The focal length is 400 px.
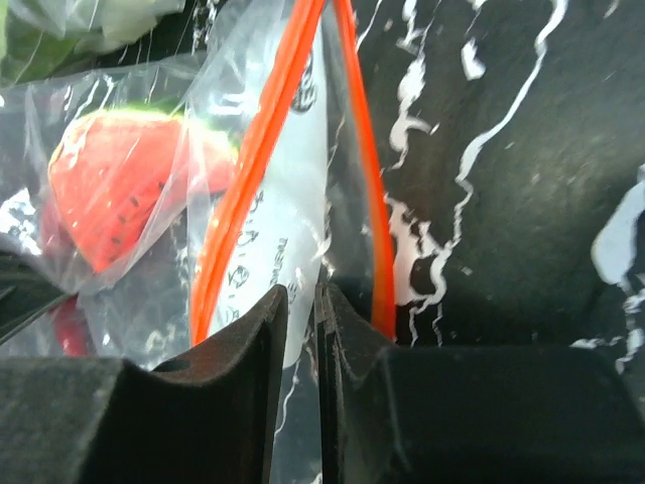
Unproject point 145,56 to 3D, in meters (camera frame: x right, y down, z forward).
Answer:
(-0.099, -0.105, 0.219)

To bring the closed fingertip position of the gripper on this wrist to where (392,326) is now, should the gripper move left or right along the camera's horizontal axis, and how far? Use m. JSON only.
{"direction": "right", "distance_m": 0.032}

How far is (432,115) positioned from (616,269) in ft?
0.221

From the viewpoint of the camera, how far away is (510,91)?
0.112 m

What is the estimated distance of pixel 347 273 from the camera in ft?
0.486

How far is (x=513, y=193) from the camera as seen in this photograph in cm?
11.3

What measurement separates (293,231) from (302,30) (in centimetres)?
7.6

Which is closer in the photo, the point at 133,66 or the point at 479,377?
the point at 479,377

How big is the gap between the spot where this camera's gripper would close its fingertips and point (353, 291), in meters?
0.019

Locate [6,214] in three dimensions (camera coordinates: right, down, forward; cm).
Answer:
(-18.6, -1.9, 23.1)

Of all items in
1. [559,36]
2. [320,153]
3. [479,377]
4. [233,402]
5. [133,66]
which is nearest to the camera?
[479,377]

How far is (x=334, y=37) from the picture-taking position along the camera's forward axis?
0.143 metres

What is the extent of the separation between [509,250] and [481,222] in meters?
0.012

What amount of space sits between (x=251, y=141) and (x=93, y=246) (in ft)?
0.404

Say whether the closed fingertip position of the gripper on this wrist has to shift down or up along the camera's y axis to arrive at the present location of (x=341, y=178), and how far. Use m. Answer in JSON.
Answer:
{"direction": "up", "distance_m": 0.041}

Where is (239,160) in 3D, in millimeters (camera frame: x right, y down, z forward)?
(-37, -38, 175)

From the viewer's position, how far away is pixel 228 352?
8.2 centimetres

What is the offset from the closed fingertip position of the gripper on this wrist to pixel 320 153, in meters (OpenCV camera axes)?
(0.007, -0.052, 0.002)

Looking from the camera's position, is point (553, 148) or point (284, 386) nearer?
point (553, 148)

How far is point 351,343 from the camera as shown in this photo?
0.087 m

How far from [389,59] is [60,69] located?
0.192 metres

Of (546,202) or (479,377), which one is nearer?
(479,377)

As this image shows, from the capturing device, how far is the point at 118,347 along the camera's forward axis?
24.5 cm

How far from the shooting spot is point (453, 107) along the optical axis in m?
0.122

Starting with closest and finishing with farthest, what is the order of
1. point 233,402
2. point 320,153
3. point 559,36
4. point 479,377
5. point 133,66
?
point 479,377, point 233,402, point 559,36, point 320,153, point 133,66

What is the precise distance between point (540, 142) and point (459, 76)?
0.105ft

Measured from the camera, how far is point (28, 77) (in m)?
0.218
